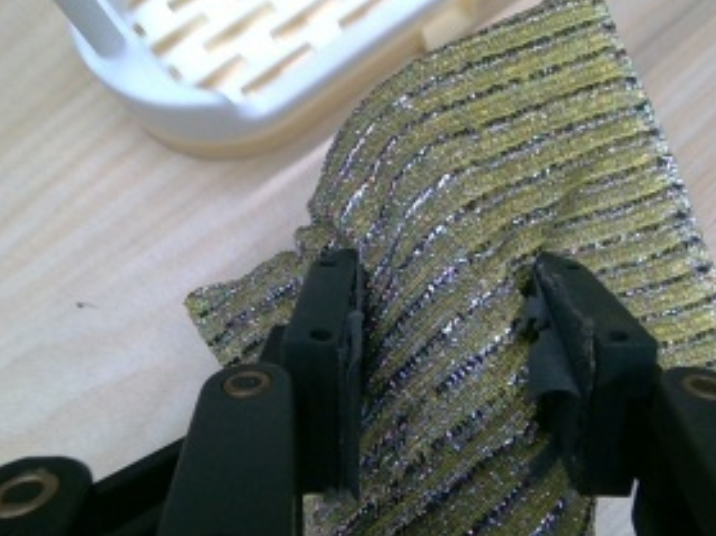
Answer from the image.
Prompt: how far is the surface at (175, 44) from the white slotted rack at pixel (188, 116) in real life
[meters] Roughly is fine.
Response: I'd say 0.03m.

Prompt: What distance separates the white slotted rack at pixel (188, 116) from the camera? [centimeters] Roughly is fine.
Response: It's roughly 14cm from the lens.

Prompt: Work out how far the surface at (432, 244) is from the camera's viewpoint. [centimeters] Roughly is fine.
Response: About 10cm from the camera.

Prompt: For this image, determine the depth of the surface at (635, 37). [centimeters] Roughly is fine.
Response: Close to 15cm.

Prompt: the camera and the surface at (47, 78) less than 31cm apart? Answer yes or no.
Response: Yes.

